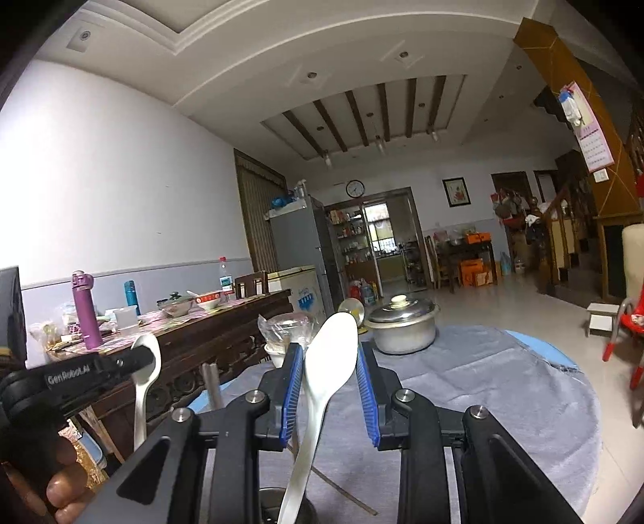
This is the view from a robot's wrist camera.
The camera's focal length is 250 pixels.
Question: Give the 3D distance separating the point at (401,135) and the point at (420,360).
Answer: 425 cm

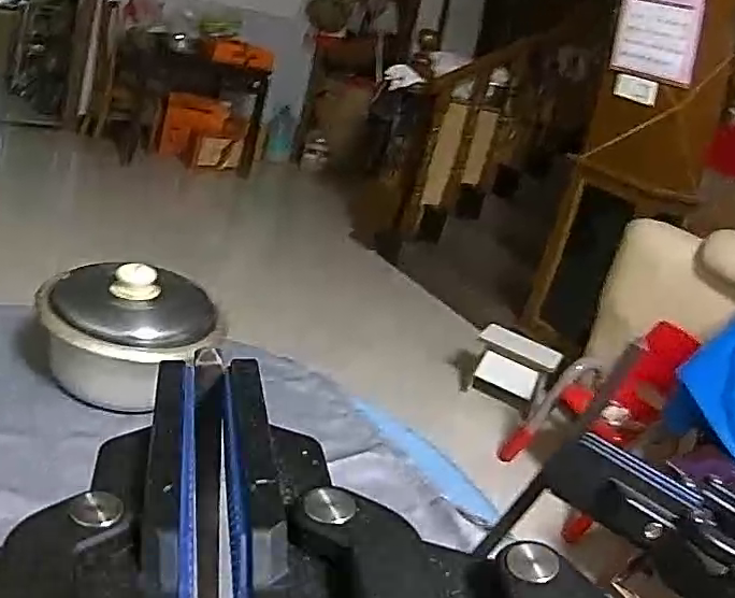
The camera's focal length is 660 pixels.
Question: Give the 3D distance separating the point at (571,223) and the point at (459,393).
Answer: 79 cm

